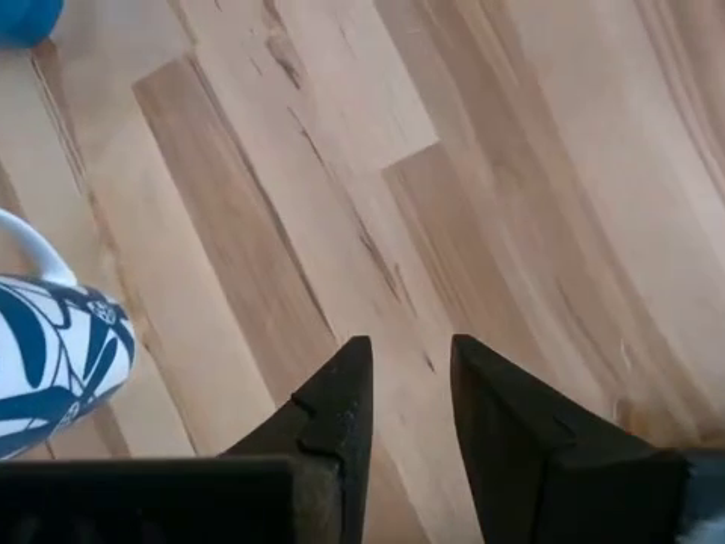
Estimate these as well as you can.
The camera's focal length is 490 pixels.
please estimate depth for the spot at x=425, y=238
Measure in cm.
Approx. 23.8 cm
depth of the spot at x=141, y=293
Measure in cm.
Approx. 26.3 cm
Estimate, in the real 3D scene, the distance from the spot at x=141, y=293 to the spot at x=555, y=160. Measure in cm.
Approx. 22.2 cm
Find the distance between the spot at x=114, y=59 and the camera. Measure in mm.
Approx. 262 mm
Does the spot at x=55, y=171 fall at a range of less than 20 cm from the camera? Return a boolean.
False
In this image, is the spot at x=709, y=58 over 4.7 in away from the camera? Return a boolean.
True
